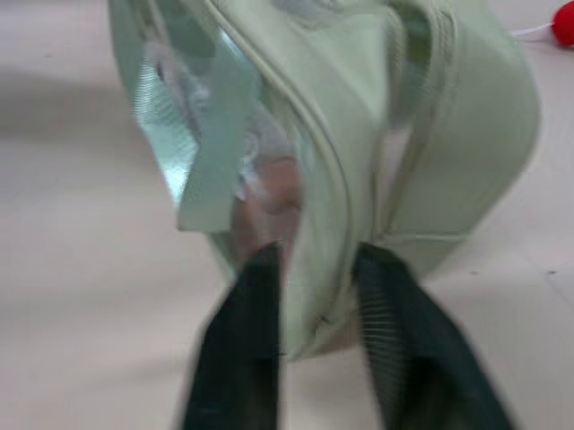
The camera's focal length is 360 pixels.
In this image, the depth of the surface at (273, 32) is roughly 9.6 cm.
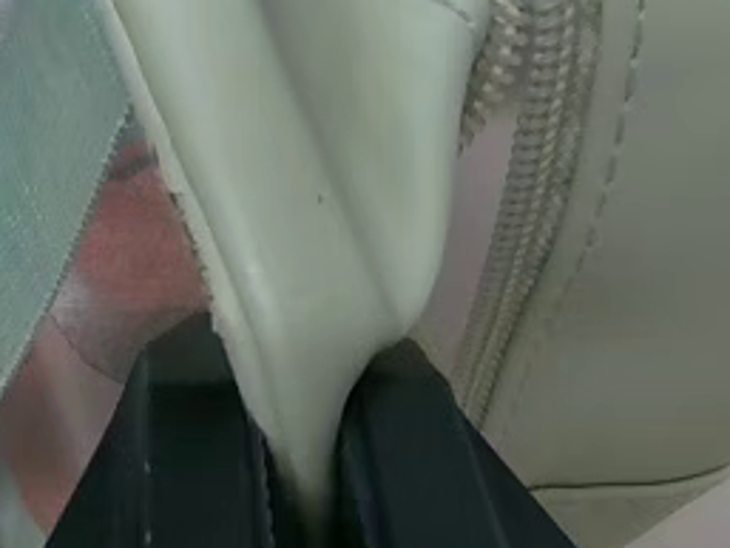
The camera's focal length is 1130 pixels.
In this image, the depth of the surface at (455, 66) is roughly 8.6 cm.
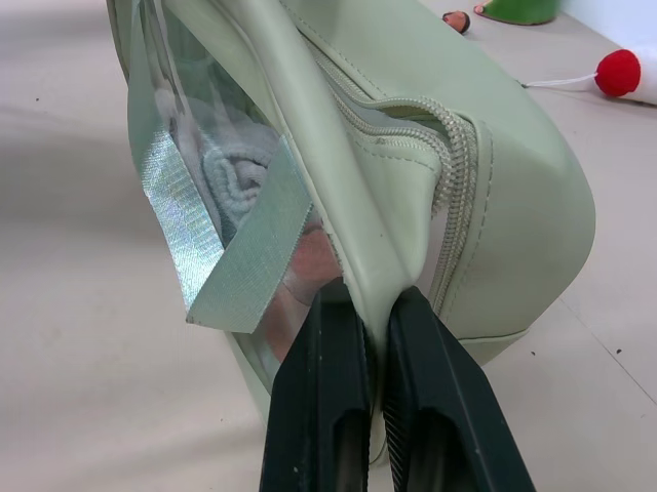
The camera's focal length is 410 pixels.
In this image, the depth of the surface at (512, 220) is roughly 9.7 cm.
